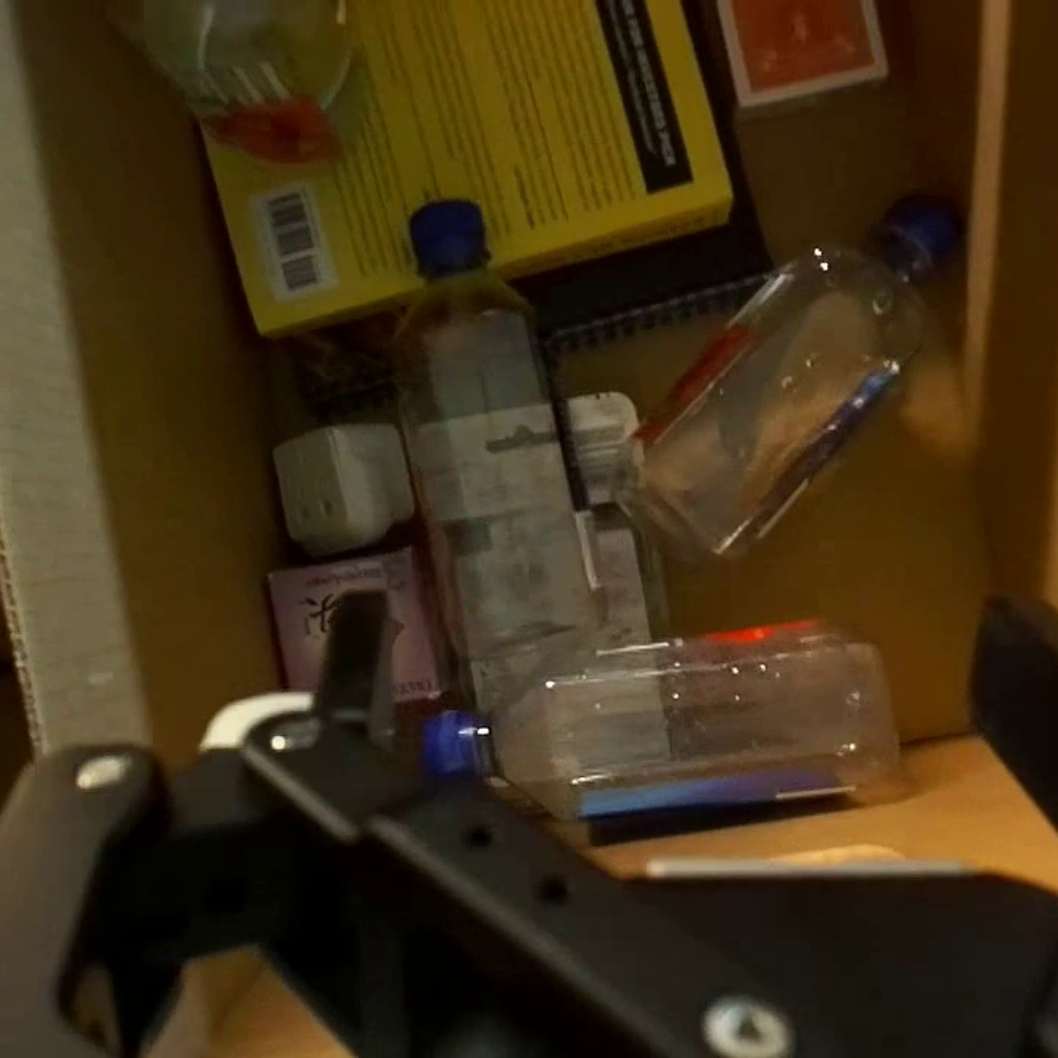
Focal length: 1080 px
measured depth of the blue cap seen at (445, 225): 0.445 meters
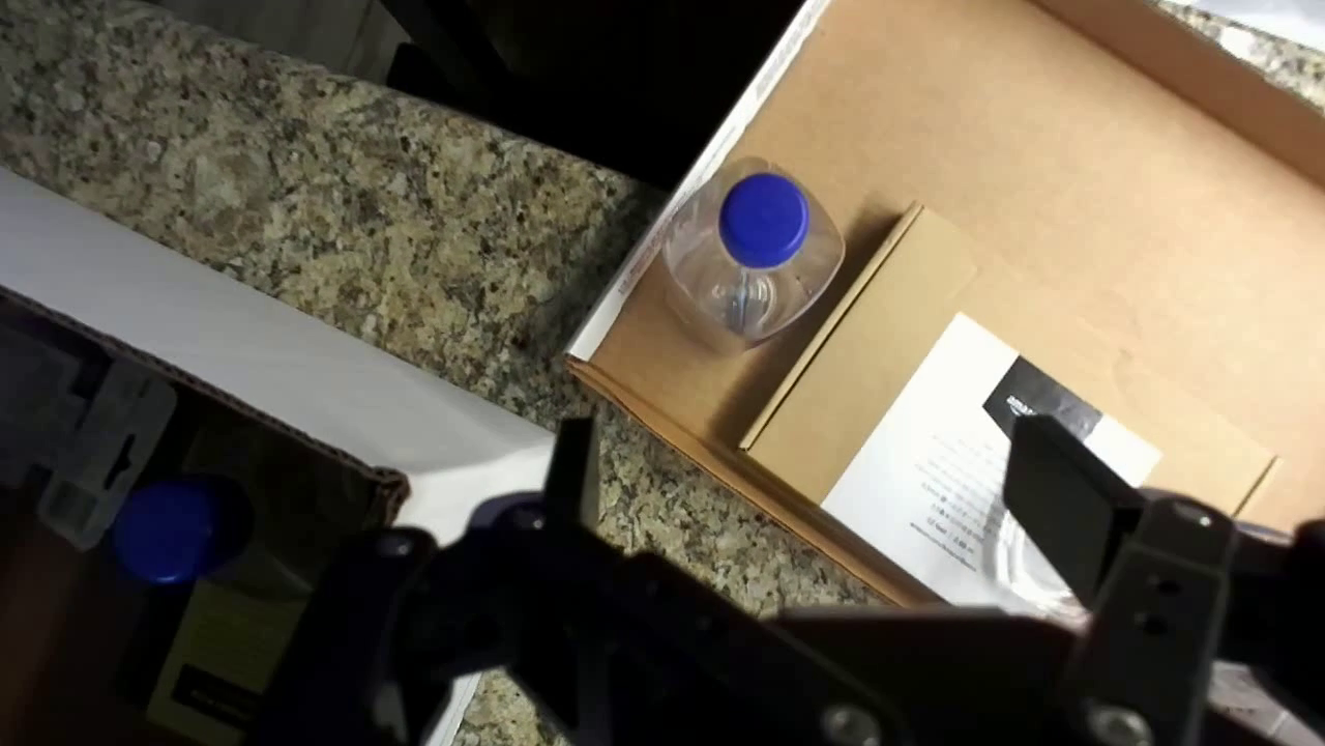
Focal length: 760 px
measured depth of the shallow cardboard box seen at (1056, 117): 0.429 meters
